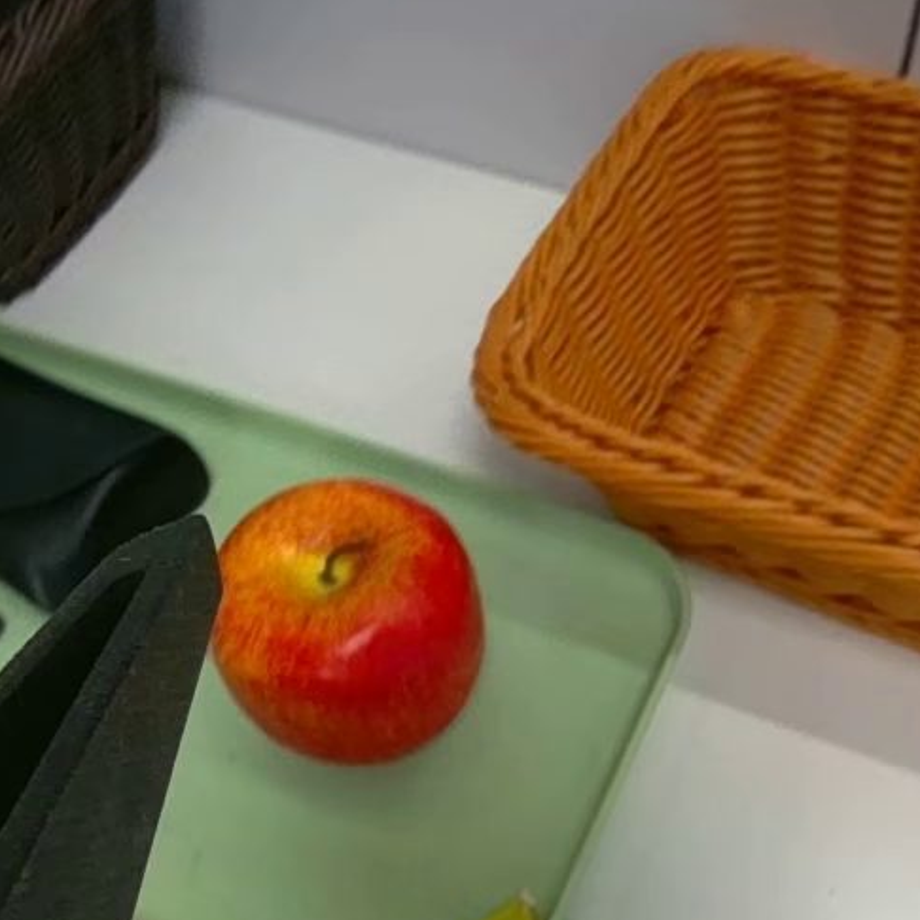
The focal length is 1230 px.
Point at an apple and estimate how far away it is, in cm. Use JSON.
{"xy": [347, 644], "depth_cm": 32.3}
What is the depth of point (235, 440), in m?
0.45
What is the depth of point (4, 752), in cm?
8.8
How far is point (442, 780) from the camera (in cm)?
37.5
